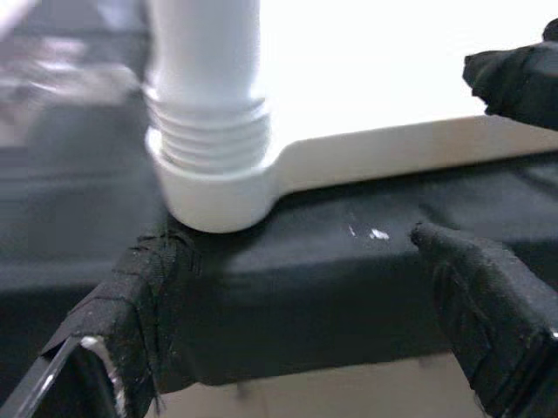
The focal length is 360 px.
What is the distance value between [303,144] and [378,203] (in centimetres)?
4.9

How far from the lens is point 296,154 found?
0.167 m

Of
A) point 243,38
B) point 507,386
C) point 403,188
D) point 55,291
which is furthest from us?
point 403,188

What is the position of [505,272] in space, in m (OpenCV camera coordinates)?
(0.045, 0.012, 0.071)

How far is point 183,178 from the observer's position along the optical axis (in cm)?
14.3

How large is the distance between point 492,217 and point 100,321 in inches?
7.02

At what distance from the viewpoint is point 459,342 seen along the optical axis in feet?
0.263

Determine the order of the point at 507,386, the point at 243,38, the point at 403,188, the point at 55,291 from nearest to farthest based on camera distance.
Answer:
1. the point at 507,386
2. the point at 243,38
3. the point at 55,291
4. the point at 403,188

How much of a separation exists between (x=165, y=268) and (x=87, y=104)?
0.605 feet

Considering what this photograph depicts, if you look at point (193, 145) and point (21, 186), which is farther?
point (21, 186)

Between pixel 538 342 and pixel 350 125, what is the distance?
12.7 centimetres

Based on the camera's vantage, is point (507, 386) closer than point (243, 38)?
Yes

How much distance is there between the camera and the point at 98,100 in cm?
22.3

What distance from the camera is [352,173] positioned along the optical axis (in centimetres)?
18.2

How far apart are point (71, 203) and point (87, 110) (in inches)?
3.09

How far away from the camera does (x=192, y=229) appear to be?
163 millimetres

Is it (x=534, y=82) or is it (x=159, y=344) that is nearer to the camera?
(x=159, y=344)

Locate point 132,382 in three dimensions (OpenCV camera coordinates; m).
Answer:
(-0.029, 0.033, 0.069)

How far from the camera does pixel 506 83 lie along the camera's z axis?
127 mm

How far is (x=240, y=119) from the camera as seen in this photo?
0.130 m

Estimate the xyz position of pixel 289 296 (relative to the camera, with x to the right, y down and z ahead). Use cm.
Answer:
(0.4, 3.9, 16.4)

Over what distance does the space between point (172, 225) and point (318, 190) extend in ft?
0.242

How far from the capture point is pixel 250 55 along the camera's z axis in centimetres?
12.1
